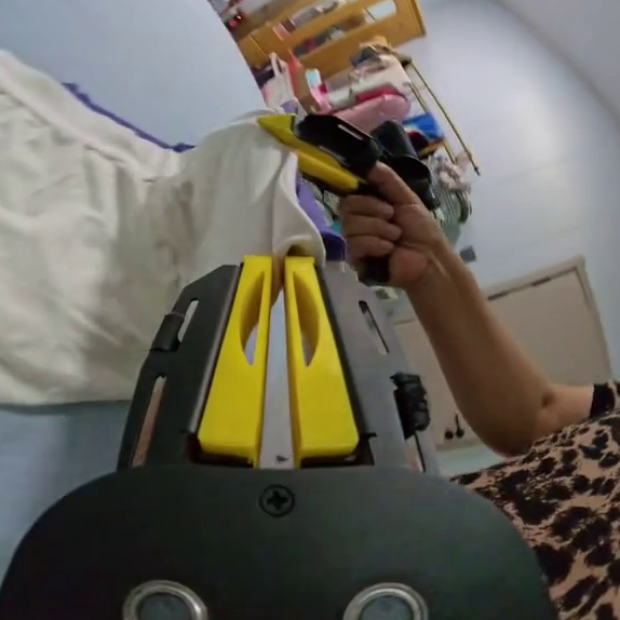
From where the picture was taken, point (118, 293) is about 28.1 cm away.
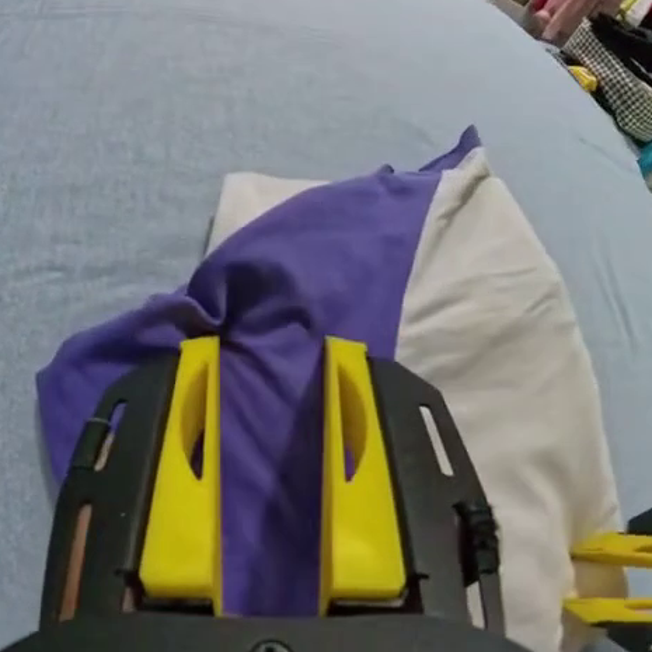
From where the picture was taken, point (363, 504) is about 7.5 cm away.
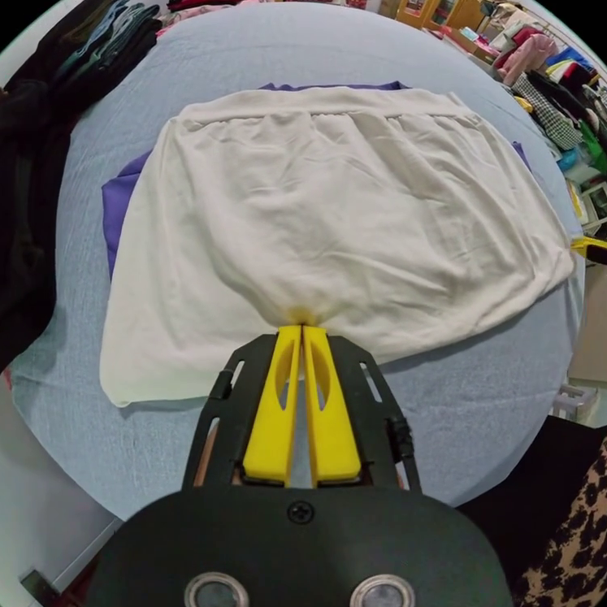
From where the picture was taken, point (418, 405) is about 17.1 cm away.
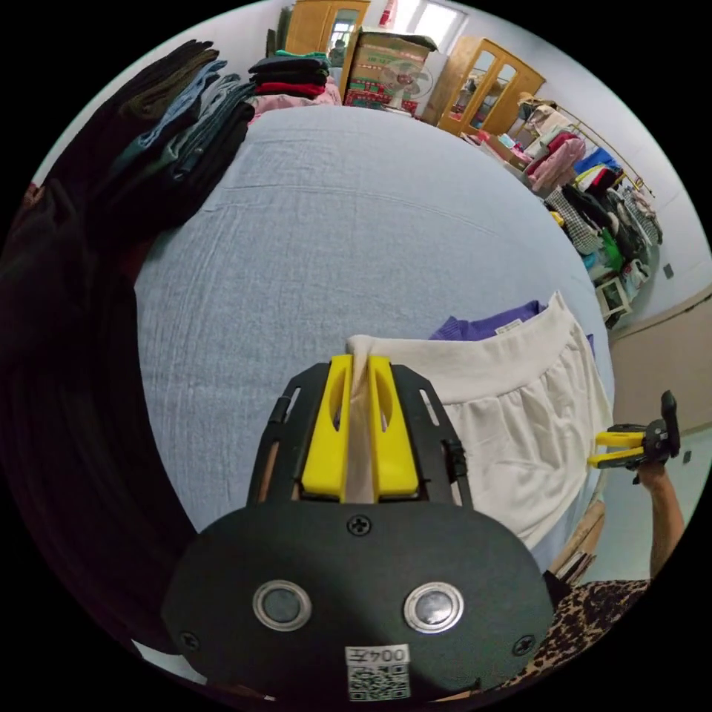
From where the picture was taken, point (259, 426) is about 15.5 cm away.
